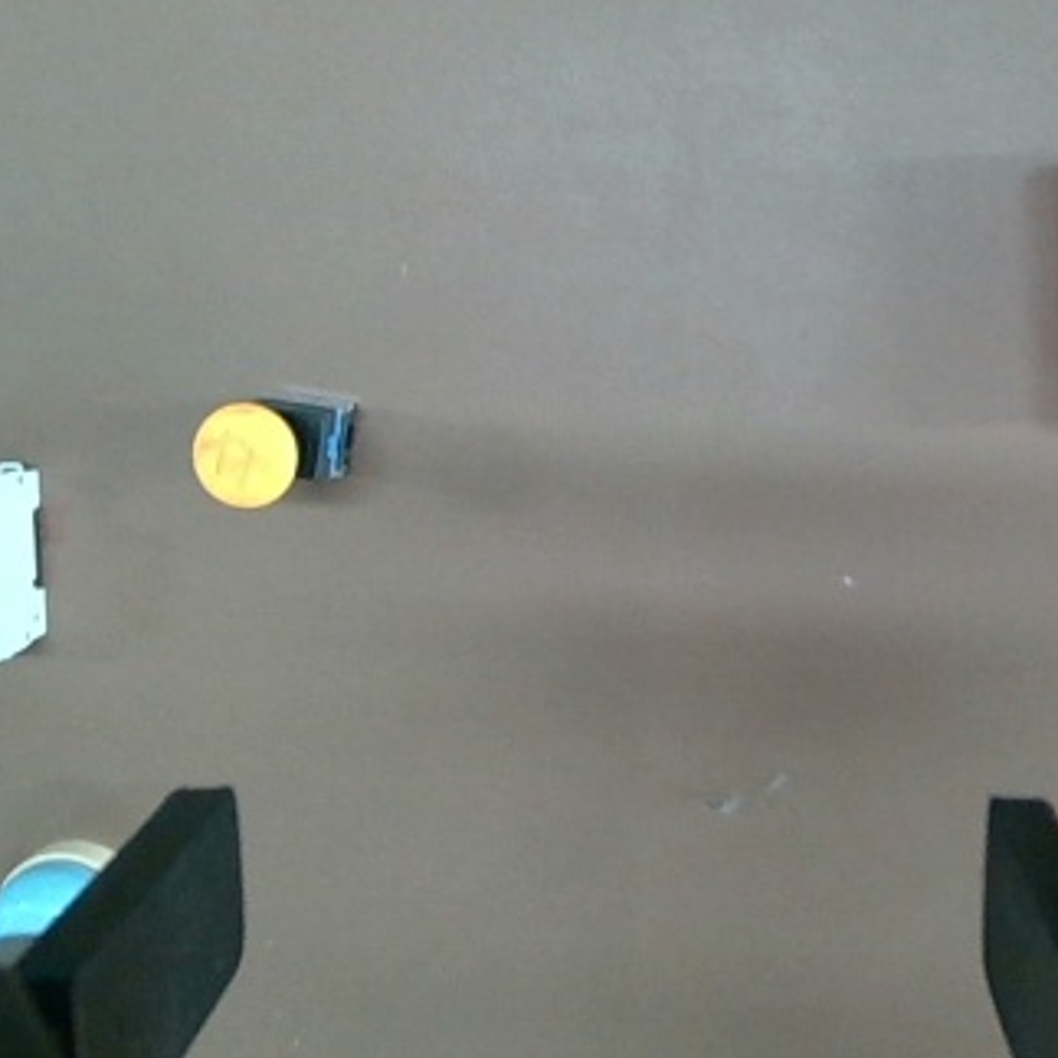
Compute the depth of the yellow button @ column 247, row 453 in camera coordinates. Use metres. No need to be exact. 0.46
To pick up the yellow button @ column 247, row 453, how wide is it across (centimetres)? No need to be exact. 4
